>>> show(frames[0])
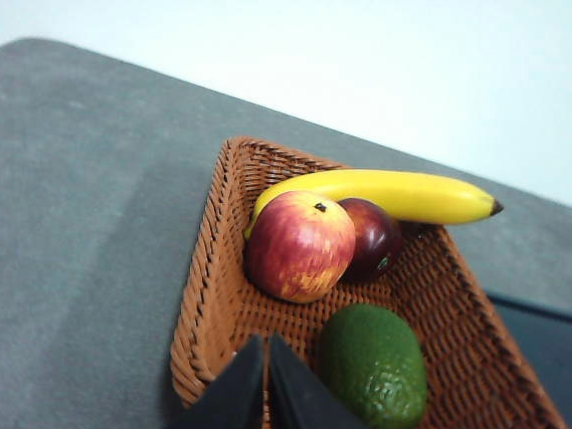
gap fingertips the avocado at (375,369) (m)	0.113
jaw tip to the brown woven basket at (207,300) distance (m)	0.097
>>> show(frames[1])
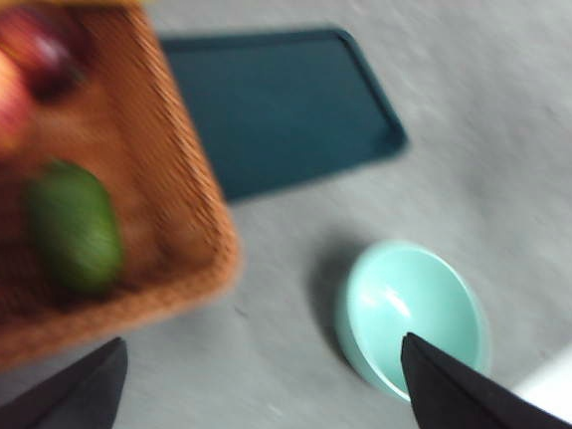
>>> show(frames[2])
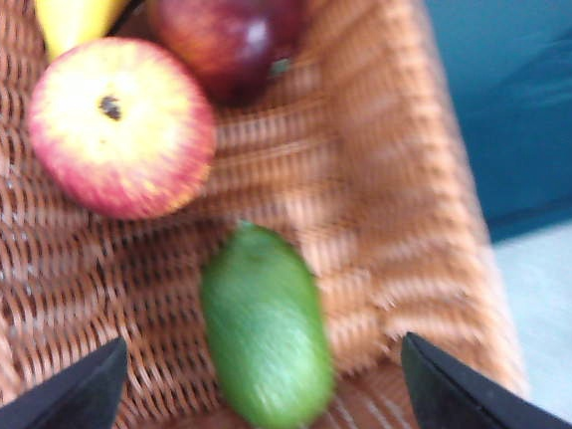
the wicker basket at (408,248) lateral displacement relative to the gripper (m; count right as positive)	0.063
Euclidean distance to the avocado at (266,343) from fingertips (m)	0.047
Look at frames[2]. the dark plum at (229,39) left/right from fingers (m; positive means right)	-0.016
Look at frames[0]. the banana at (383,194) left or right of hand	right
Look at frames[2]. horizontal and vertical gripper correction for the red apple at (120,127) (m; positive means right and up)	-0.052, 0.052
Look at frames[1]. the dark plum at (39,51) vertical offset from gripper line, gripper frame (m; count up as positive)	0.082
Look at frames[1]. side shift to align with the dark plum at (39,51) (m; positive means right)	-0.149
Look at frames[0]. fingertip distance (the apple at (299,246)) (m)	0.160
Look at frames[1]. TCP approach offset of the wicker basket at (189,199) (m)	0.200
